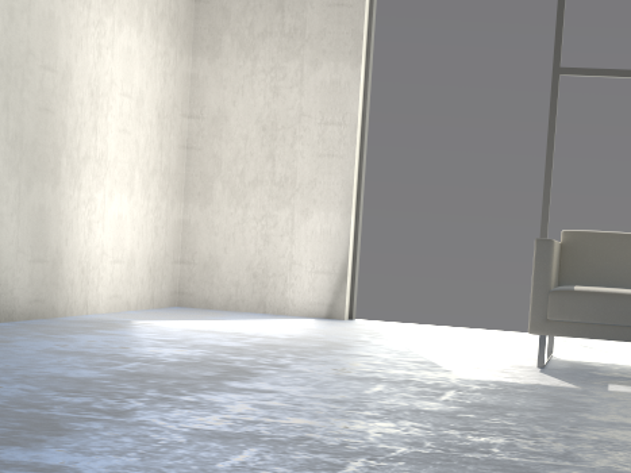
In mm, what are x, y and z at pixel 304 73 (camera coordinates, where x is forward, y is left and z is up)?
(8170, 68, 1089)

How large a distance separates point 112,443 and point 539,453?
1.06 meters

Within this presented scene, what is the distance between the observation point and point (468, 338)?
7.05m

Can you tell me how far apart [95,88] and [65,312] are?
129cm

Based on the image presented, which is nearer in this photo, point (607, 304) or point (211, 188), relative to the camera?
point (607, 304)

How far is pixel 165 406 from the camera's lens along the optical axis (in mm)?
3445

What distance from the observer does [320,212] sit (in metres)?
8.12

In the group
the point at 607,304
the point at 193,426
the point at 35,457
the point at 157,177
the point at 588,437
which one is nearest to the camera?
the point at 35,457

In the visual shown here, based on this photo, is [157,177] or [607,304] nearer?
[607,304]

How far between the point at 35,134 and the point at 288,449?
3.85 metres

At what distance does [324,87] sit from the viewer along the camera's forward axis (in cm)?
813

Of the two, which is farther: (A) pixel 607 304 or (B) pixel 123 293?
(B) pixel 123 293

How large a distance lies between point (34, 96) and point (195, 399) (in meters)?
3.08

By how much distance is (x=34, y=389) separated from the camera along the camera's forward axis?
3623 mm

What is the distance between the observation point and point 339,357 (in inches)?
209

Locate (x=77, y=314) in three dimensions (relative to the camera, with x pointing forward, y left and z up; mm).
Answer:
(6860, 1344, -444)

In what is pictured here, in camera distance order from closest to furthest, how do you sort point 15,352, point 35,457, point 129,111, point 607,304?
point 35,457 → point 15,352 → point 607,304 → point 129,111

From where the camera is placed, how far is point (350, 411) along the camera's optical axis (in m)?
3.56

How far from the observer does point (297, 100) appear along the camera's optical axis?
8176 mm

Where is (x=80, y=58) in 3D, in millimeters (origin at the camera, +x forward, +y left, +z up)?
(6741, 1284, 967)

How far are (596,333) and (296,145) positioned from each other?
333 centimetres

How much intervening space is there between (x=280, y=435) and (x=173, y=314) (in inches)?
180

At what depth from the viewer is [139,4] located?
7487 mm
